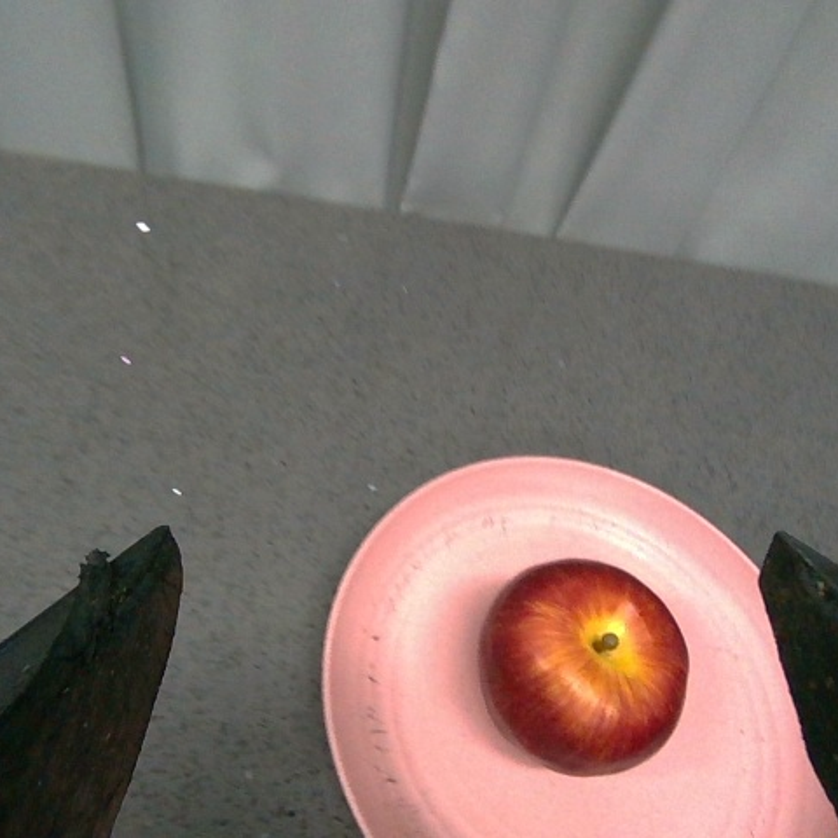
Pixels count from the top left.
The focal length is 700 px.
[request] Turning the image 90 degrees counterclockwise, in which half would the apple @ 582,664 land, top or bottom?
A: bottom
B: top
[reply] B
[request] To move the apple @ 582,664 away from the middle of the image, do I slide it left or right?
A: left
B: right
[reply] B
